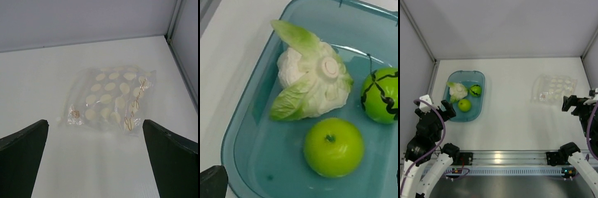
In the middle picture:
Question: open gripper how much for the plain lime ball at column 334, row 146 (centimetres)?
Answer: 7.9 cm.

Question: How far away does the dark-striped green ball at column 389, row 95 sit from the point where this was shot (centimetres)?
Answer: 40.8 cm.

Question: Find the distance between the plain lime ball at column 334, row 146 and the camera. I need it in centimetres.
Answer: 37.4 cm.

